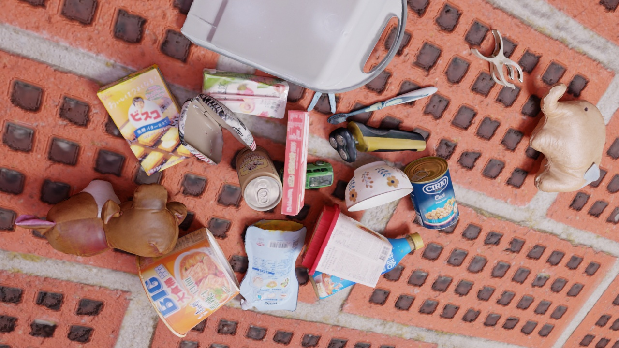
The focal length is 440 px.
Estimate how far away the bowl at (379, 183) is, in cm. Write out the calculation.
Edges: (345, 200), (409, 178)
Actual size: about 11.2 cm
Size in the image = sqrt((409 - 345)^2 + (200 - 178)^2) = 68 px
Distance = focal length * actual size / size in the image = 440 * 11.2 / 68 = 72.5 cm
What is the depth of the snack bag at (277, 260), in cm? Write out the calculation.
Edges: (276, 220), (267, 311)
Actual size: about 16.4 cm
Size in the image = sqrt((276 - 267)^2 + (311 - 220)^2) = 91 px
Distance = focal length * actual size / size in the image = 440 * 16.4 / 91 = 79.3 cm
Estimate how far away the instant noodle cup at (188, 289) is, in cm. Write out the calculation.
Edges: (139, 257), (183, 337)
Actual size: about 14.5 cm
Size in the image = sqrt((183 - 139)^2 + (337 - 257)^2) = 91 px
Distance = focal length * actual size / size in the image = 440 * 14.5 / 91 = 70.1 cm
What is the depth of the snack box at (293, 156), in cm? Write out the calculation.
Edges: (299, 110), (291, 215)
Actual size: about 15.9 cm
Size in the image = sqrt((299 - 291)^2 + (215 - 110)^2) = 105 px
Distance = focal length * actual size / size in the image = 440 * 15.9 / 105 = 66.6 cm
